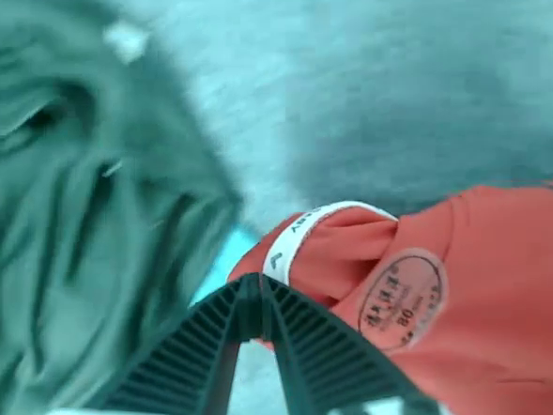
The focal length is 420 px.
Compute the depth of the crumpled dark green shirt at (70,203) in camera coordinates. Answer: 17.6 cm
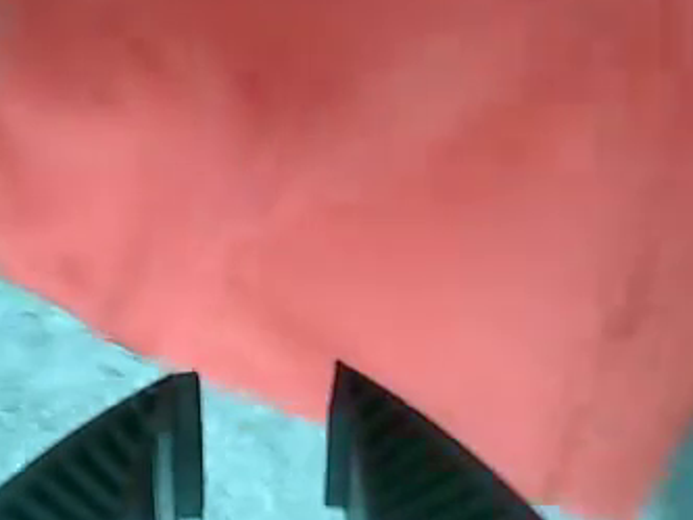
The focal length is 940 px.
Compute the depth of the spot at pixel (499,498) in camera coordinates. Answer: 10.5 cm
